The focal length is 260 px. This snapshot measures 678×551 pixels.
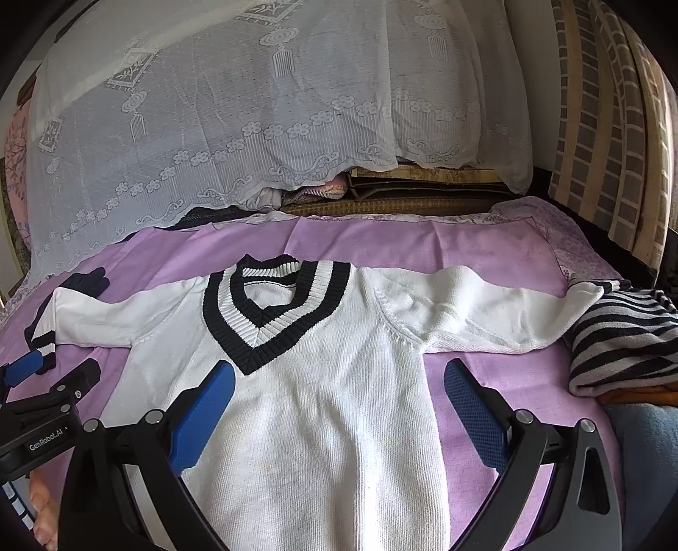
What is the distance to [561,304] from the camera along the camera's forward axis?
27.5 cm

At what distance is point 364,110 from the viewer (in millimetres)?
484

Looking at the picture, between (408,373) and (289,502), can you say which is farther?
(408,373)

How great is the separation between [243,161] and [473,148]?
59.8 cm

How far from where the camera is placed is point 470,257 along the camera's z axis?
1.219 ft

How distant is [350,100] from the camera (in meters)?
0.478

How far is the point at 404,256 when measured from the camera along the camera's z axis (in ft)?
1.287

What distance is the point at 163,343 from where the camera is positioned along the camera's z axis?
0.270 metres

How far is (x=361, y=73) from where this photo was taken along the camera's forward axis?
1.446 feet

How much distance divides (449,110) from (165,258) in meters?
0.745

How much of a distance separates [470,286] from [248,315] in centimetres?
28.3

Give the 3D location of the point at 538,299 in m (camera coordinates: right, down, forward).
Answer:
(0.284, 0.015, 0.295)

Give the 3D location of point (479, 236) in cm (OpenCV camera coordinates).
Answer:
(25.0, -9.4, 41.4)

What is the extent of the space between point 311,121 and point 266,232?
28.6 cm

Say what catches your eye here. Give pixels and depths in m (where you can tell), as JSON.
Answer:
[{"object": "sheet", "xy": [487, 237], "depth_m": 0.409}, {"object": "striped garment", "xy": [623, 335]}, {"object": "sweater", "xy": [318, 403], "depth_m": 0.206}]

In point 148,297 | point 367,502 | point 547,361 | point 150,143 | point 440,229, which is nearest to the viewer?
point 367,502

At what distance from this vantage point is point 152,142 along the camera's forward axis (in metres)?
0.505
